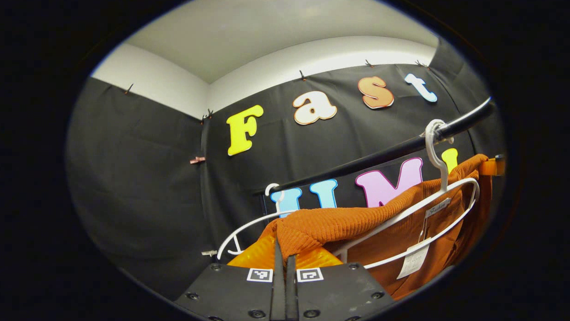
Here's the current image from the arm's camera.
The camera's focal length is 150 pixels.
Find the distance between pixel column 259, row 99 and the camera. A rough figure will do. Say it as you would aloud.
Nine hundred forty-five millimetres
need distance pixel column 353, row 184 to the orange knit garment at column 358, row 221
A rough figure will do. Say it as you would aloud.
Five hundred twenty-nine millimetres
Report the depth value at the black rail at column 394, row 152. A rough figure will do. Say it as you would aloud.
One hundred fifty-four millimetres
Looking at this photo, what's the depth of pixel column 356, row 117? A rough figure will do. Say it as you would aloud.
Six hundred fifty-six millimetres
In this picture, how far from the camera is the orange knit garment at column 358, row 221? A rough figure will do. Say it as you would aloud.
One hundred ten millimetres
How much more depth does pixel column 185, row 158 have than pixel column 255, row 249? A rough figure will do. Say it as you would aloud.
Seven hundred eighty-one millimetres
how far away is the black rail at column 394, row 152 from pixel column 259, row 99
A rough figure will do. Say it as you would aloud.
Nine hundred eighty millimetres
